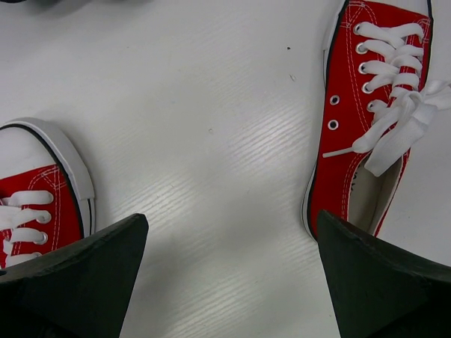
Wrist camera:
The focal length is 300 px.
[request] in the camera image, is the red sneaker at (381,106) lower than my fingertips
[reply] No.
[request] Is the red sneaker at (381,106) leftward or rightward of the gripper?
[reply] Right.
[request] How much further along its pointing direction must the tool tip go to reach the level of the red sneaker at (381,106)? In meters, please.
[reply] About 0.096 m along the axis.
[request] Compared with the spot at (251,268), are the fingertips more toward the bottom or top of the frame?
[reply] The fingertips are nearer the top of the frame than the spot at (251,268).
